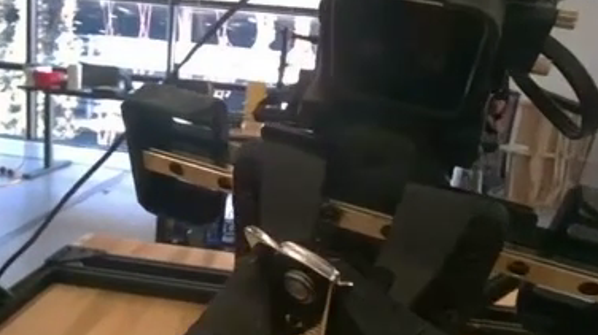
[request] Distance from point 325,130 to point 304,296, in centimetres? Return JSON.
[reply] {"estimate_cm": 8.9}
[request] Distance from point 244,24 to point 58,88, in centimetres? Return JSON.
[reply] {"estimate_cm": 155.5}
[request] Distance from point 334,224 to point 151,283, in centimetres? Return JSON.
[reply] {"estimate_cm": 52.3}
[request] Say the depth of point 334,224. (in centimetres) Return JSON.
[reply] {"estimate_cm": 17.6}
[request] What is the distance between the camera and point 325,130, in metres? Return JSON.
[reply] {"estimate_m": 0.177}
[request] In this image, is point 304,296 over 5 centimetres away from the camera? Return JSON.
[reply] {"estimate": true}
